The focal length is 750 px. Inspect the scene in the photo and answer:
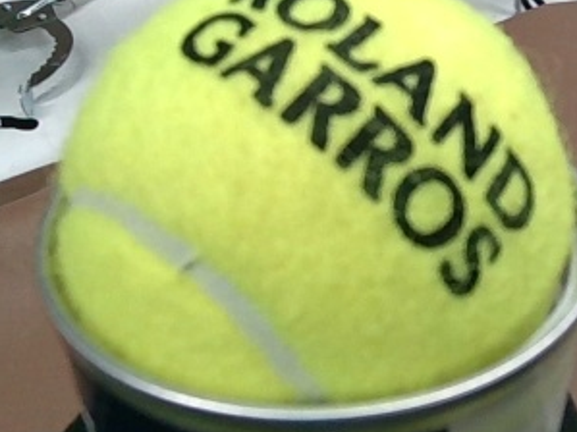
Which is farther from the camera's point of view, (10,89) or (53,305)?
(10,89)

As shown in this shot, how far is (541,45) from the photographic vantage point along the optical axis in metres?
0.543

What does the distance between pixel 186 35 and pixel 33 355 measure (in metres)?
0.280

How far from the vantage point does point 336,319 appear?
3.16 inches

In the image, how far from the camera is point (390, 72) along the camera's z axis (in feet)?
0.267

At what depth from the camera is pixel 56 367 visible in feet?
1.096

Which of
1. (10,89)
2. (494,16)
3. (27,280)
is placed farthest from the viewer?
(494,16)

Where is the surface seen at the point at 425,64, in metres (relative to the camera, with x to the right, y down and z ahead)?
(0.015, -0.017, 0.082)

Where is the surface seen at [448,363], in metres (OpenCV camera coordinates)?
(0.018, 0.016, 0.083)

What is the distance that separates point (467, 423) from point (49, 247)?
2.12 inches

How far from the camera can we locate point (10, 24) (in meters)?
0.572

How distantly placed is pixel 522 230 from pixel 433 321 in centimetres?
1.5

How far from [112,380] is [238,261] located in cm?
2.2

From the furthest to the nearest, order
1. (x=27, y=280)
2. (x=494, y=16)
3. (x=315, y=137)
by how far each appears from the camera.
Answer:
(x=494, y=16)
(x=27, y=280)
(x=315, y=137)

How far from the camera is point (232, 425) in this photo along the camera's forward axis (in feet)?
0.277

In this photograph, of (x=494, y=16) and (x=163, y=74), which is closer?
(x=163, y=74)

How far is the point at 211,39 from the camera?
86mm

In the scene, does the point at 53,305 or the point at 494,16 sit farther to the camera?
the point at 494,16

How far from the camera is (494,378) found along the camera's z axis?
0.084 meters

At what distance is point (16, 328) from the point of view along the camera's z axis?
35.0 centimetres

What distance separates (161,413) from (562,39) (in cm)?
53.5

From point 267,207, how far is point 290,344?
0.015m

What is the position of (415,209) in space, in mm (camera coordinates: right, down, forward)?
(14, -1, 79)
